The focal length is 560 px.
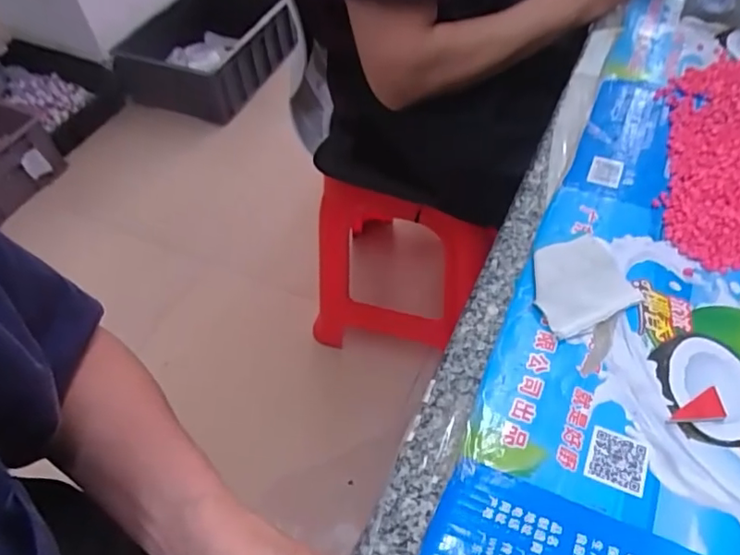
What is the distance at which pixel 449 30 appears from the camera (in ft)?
1.991

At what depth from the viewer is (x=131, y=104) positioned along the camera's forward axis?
1642mm

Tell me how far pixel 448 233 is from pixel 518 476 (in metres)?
0.580

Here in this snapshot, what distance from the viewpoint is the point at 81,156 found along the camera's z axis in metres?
1.603

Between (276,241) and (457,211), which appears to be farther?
(276,241)

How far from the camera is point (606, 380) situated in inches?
14.29

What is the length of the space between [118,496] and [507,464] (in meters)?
0.220

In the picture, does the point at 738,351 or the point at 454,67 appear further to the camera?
the point at 454,67

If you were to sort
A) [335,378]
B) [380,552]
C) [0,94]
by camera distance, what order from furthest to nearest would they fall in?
[0,94], [335,378], [380,552]

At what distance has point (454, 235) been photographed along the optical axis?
87.1cm

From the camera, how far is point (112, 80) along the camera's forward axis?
1.629 metres

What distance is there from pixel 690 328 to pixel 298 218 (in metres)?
1.307

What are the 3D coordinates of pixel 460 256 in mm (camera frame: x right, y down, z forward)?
(148, -33, 893)

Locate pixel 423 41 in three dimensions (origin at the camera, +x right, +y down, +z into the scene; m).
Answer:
(0.058, -0.248, 0.599)

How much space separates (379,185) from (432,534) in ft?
1.925

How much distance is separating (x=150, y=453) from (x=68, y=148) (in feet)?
4.970

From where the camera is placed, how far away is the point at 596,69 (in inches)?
23.23

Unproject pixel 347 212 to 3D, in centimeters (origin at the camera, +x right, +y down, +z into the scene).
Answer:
(-3.6, -11.0, 97.3)

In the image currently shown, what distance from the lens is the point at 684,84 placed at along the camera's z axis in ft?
1.774

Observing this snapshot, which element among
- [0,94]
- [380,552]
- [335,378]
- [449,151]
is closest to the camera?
[380,552]

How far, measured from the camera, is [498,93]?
67.1 centimetres

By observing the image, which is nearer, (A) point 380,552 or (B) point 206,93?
(A) point 380,552

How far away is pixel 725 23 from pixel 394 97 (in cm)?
37.1
